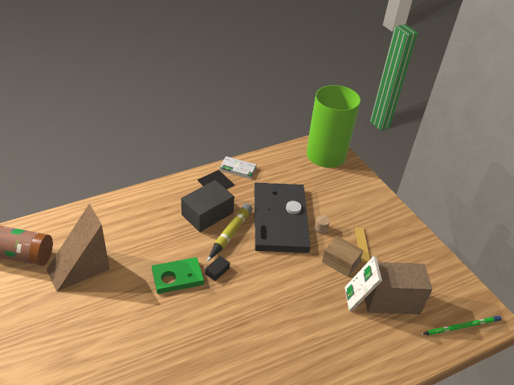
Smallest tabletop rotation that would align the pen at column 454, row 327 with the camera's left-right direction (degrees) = 16
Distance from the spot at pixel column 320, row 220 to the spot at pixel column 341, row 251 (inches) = 3.2
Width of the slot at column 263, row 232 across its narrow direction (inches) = 0.4
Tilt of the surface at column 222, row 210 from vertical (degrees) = 0
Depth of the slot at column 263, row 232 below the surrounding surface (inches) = 0.6
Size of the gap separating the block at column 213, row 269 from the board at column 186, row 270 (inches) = 0.3
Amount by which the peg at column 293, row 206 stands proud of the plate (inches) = 0.3
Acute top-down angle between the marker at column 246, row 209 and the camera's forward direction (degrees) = 23
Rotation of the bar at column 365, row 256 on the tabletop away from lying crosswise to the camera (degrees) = 89
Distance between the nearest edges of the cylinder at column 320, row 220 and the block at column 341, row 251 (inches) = 1.4
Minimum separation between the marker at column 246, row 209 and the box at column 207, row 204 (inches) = 0.4
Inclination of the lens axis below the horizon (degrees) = 44
